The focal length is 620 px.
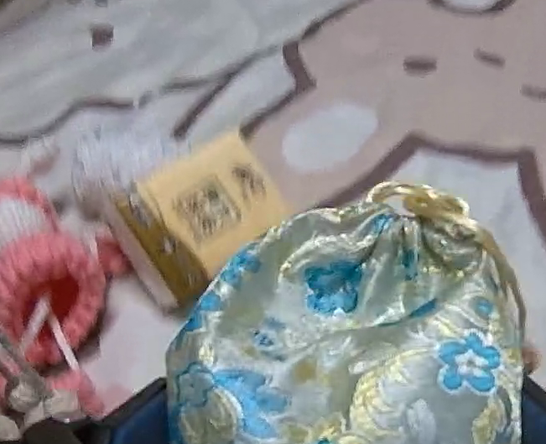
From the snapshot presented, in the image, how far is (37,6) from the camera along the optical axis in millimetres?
581

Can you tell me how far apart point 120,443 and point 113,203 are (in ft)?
0.553

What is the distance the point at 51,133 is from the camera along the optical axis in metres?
0.403

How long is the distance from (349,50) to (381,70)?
36mm

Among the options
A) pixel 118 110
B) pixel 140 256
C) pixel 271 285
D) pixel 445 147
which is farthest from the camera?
pixel 118 110

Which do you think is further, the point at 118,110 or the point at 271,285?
the point at 118,110

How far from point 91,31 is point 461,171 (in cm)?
35.4

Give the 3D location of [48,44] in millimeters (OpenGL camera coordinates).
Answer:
(-199, 154, -508)

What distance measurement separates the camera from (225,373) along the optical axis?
0.392 feet

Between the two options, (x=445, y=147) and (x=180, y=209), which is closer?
(x=180, y=209)

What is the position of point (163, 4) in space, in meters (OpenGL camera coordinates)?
(-0.102, 0.194, -0.535)

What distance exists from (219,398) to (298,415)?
0.051 feet

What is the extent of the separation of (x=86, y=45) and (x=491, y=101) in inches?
12.95

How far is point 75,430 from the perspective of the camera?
0.099 meters

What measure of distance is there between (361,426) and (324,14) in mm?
417

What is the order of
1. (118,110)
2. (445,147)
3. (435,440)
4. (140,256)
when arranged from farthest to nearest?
(118,110), (445,147), (140,256), (435,440)

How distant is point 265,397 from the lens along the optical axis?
115 millimetres

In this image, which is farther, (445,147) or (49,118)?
(49,118)

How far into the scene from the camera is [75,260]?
0.821ft

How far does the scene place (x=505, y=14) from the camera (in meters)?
0.437

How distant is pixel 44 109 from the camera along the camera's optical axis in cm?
42.8

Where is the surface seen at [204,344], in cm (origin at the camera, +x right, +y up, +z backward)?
(-1.4, -2.5, -12.5)

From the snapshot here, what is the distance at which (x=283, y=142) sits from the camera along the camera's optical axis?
14.06 inches
